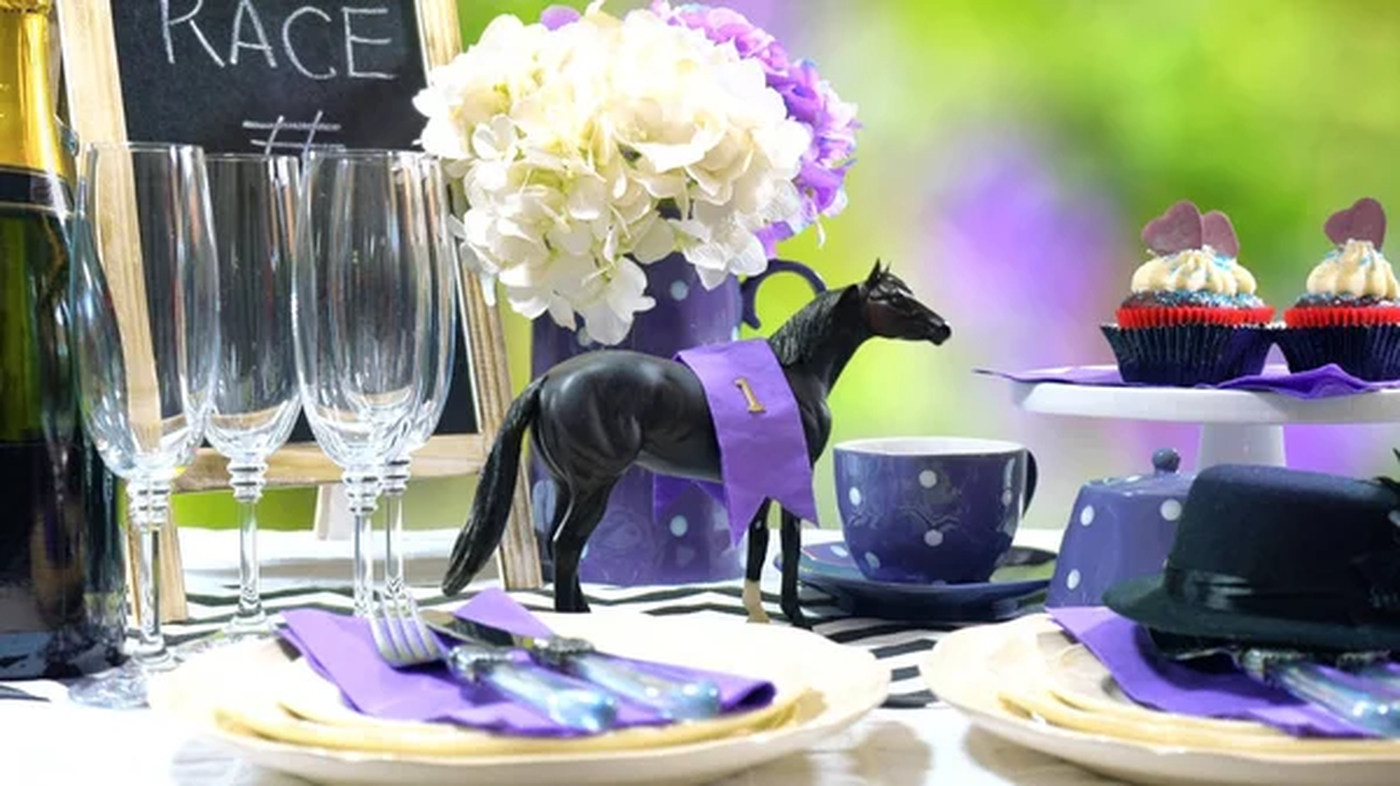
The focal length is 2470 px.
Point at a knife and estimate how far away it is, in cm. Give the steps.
Position in the image: (591, 668)
Edge pixels: (421, 612), (719, 710)
Span in pixels = sqrt((719 - 421)^2 + (710 - 612)^2) = 314 px
Physical span: about 11.1 cm
Depth = focal length * physical span / span in pixels = 2470 * 11.1 / 314 = 87.3 cm
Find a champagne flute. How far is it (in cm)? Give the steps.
Position in the image: (145, 353)
Edge pixels: (136, 703), (145, 148)
Span in pixels = sqrt((145 - 136)^2 + (703 - 148)^2) = 555 px
Physical span: about 23.3 cm
Depth = focal length * physical span / span in pixels = 2470 * 23.3 / 555 = 103.7 cm
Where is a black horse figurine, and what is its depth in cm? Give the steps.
Position in the image: (673, 430)
Edge pixels: (453, 546), (934, 313)
Span in pixels = sqrt((934 - 453)^2 + (546 - 313)^2) = 534 px
Physical span: about 24.4 cm
Depth = focal length * physical span / span in pixels = 2470 * 24.4 / 534 = 112.9 cm
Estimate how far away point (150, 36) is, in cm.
135.8
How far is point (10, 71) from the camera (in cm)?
105.5
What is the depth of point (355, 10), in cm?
144.5
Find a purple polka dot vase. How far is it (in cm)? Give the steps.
Position in the image: (631, 500)
Edge pixels: (631, 584), (687, 262)
Span in pixels = sqrt((687 - 631)^2 + (584 - 262)^2) = 327 px
Physical span: about 17.0 cm
Depth = focal length * physical span / span in pixels = 2470 * 17.0 / 327 = 128.4 cm
